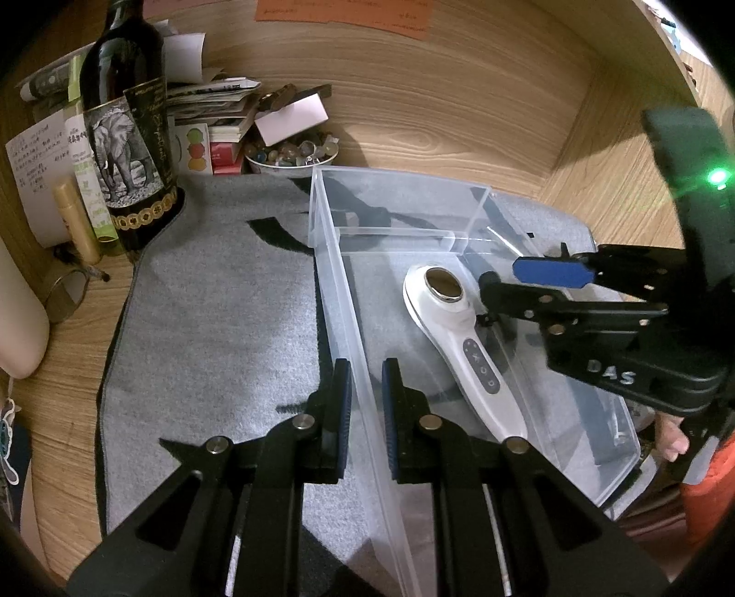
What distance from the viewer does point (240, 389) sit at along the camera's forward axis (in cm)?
15.4

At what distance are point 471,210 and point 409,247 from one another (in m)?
0.070

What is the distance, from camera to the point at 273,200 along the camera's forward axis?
10.26 inches

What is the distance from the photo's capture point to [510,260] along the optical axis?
0.214 meters

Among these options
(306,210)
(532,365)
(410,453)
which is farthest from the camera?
(306,210)

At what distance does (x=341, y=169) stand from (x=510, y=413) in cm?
20.6

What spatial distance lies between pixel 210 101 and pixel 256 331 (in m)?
0.200

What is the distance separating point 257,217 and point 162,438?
20.8 cm

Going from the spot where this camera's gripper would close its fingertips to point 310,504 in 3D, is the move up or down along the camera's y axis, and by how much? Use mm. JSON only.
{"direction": "down", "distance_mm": 79}

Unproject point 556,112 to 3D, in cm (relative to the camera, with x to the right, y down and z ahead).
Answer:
(32.7, -31.6, 32.3)

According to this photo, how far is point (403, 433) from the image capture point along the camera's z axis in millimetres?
75

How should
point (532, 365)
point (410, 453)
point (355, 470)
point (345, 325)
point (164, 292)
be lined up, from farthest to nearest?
point (532, 365) > point (164, 292) > point (355, 470) > point (345, 325) > point (410, 453)

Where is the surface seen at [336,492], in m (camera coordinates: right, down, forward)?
(-0.016, 0.109, 0.128)

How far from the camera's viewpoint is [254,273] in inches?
8.34

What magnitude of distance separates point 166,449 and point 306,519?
9.1 centimetres

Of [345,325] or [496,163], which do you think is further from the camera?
[496,163]

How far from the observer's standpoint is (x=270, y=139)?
0.249m

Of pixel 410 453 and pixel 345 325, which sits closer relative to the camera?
pixel 410 453

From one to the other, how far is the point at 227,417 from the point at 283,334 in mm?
69

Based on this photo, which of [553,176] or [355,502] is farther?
[553,176]

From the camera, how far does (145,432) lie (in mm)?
118

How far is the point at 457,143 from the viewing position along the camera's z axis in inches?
14.66

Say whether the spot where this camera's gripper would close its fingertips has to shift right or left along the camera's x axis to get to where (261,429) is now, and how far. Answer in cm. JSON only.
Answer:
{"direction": "left", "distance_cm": 6.1}

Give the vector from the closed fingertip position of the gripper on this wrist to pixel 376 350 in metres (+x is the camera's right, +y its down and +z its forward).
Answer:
(0.008, 0.002, 0.062)

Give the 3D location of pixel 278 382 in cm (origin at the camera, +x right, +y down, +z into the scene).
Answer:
(-5.5, 5.4, 16.4)

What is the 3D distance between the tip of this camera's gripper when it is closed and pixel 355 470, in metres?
0.065

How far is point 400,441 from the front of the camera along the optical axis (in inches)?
2.85
